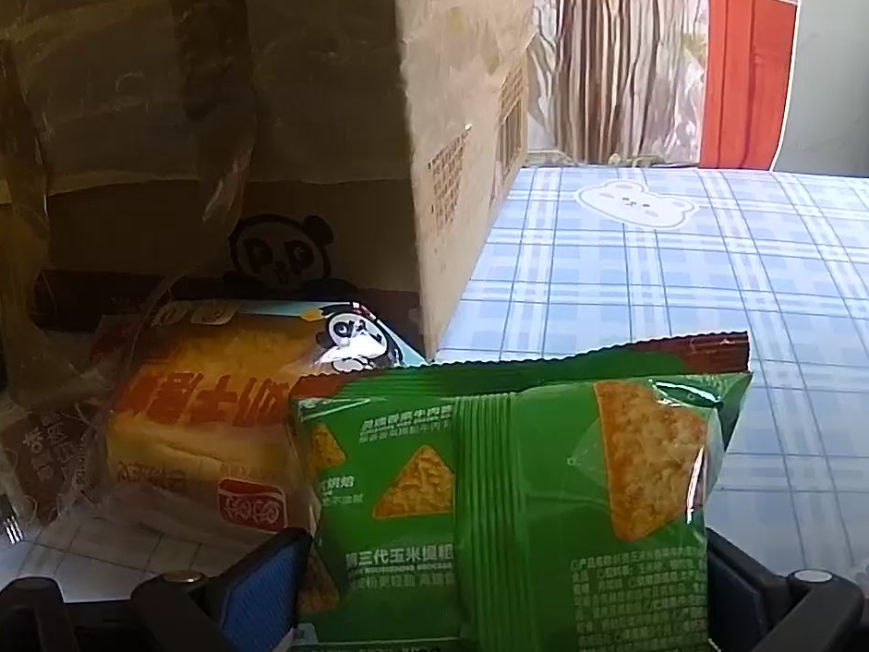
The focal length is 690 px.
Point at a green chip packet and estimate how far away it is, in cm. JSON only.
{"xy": [507, 561], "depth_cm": 11.3}
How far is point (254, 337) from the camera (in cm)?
21.3
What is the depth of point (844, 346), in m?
0.264
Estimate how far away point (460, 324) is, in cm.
28.4
